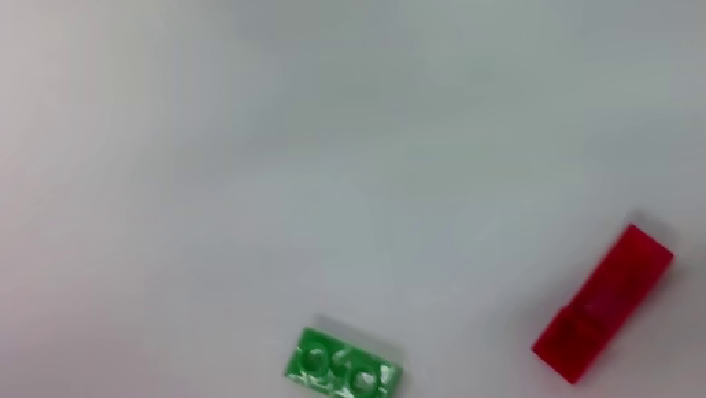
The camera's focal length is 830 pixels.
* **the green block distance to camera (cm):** 24.6
